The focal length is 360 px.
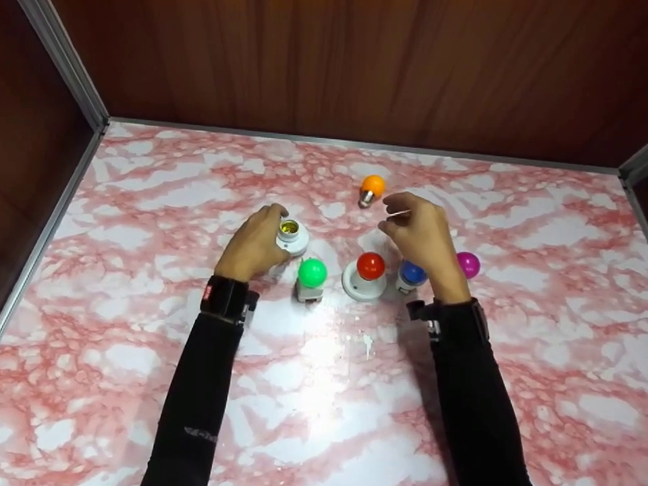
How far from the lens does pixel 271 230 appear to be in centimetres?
52.9

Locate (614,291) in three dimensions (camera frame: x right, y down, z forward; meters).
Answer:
(0.507, 0.086, 0.673)

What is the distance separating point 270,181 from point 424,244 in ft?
1.154

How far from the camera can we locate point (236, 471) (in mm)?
461

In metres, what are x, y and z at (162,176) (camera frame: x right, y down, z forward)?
(-0.321, -0.132, 0.684)

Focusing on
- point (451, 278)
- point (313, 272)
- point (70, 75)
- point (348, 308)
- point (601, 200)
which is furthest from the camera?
point (601, 200)

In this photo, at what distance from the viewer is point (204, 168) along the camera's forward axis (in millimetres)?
706

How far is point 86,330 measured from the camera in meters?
0.523

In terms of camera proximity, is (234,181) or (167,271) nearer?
(167,271)

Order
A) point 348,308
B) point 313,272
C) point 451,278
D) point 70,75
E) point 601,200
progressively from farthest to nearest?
1. point 601,200
2. point 70,75
3. point 348,308
4. point 313,272
5. point 451,278

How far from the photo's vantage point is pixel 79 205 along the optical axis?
0.629 meters

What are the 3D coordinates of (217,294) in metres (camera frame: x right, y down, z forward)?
(-0.141, 0.068, 0.461)

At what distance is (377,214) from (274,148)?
0.862ft

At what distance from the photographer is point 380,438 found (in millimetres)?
504

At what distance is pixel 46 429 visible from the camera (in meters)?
0.452

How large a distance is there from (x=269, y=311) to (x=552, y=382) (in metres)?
0.450

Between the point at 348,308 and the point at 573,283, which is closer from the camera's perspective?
the point at 348,308

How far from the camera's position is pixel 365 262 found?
565mm

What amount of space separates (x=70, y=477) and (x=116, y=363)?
146 millimetres

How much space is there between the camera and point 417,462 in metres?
0.496

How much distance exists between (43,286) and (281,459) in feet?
1.532

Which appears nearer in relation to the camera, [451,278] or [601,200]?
[451,278]

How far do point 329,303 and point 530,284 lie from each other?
1.172ft
